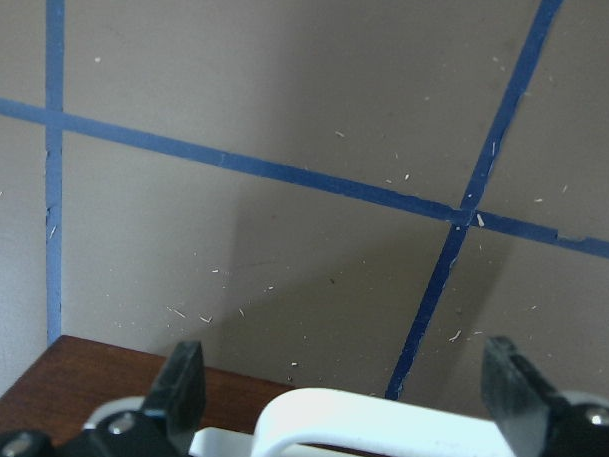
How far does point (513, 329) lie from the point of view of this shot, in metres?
About 0.291 metres.

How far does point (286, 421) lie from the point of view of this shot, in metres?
About 0.164 metres.

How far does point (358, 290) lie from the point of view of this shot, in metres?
About 0.289 metres.

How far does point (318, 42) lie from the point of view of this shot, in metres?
About 0.236 metres.

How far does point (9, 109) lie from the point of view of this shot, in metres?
About 0.265 metres.

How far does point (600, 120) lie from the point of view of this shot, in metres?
About 0.237 metres.

